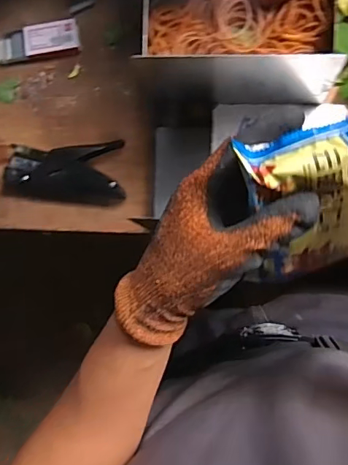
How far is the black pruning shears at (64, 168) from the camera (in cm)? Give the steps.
Opposite edges: (3, 191), (123, 189)
True span across the line of sight ≈ 15.1 cm
Span in pixels = √((123 − 3)² + (191 − 189)²) = 120 px
Focal length ≈ 480 px
Depth = focal length × true span ÷ span in pixels = 480 × 15.1 ÷ 120 = 60.4 cm
